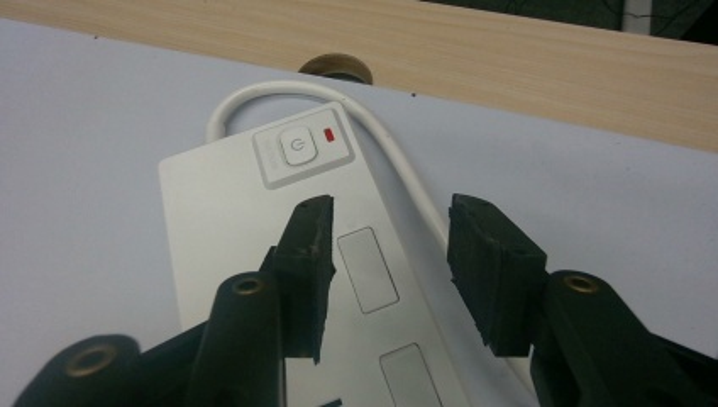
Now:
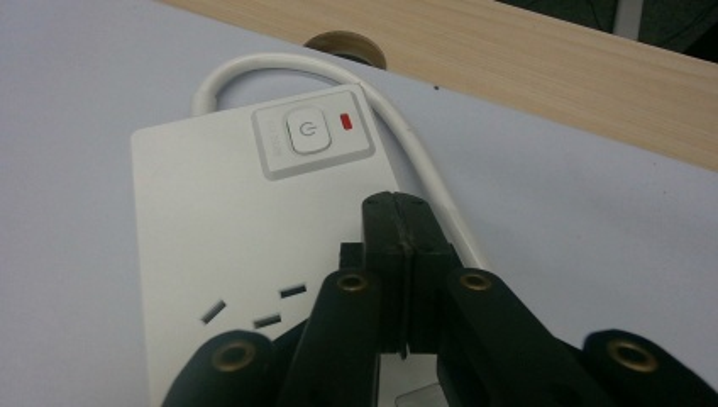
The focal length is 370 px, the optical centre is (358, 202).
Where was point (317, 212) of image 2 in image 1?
hidden
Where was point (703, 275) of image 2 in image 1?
[667, 241]
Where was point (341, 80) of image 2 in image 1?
[329, 98]
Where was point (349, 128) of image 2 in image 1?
[332, 140]
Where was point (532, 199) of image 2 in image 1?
[504, 186]
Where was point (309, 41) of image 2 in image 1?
[303, 66]
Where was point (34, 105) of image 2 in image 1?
[82, 147]
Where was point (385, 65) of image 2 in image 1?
[371, 79]
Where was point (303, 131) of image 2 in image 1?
[294, 146]
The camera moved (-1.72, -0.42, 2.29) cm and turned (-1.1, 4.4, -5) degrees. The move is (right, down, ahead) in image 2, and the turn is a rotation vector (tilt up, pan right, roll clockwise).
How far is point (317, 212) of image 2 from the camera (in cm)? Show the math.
In image 1: hidden, so can't triangulate
Depth ≈ 11.9 cm
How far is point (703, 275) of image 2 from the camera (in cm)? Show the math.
In image 1: (667, 241)
Lens distortion: small
Corrected for the turn = (667, 241) rotated by (1.1, -4.4, 5) degrees = (617, 256)
Parallax in x = 617 - 703 = -86 px
Pixels from centre = 617 - 358 = 259 px
Depth = (focal length * move right - pixels from centre * move ahead) / parallax = (370 * (-1.72) - 259 * 2.29) / (-86) = (-636.4 - 593.11) / (-86) = -1229.51 / (-86) = 14.3 cm
